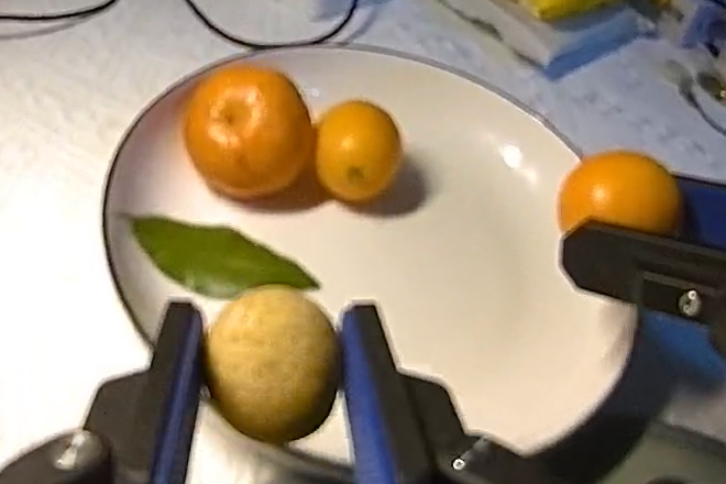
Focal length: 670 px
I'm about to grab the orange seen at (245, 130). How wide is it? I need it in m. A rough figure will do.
About 0.04 m across.

